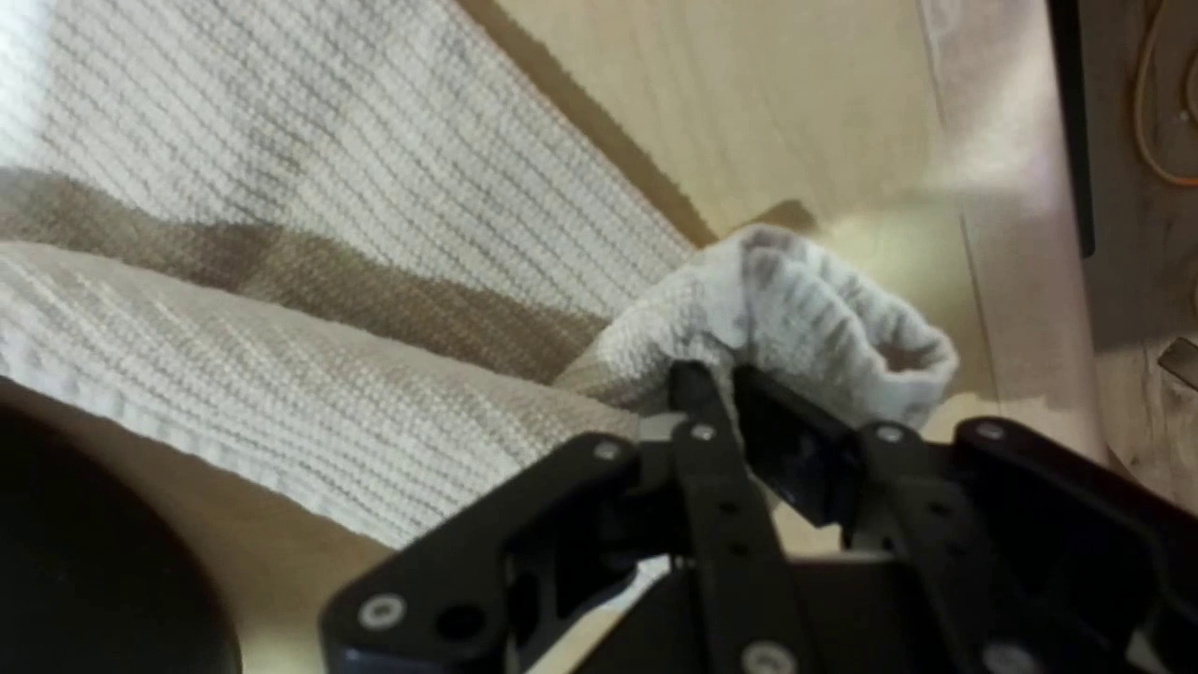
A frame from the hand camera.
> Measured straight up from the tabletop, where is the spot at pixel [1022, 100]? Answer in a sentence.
The spot at pixel [1022, 100] is 0 millimetres above the tabletop.
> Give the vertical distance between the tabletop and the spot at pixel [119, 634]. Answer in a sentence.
Relative to the tabletop, the height of the spot at pixel [119, 634] is 34 millimetres.
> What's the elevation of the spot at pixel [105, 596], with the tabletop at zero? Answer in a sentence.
Measured up from the tabletop, the spot at pixel [105, 596] is at 30 millimetres.
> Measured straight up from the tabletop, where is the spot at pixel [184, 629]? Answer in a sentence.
Relative to the tabletop, the height of the spot at pixel [184, 629] is 17 millimetres.
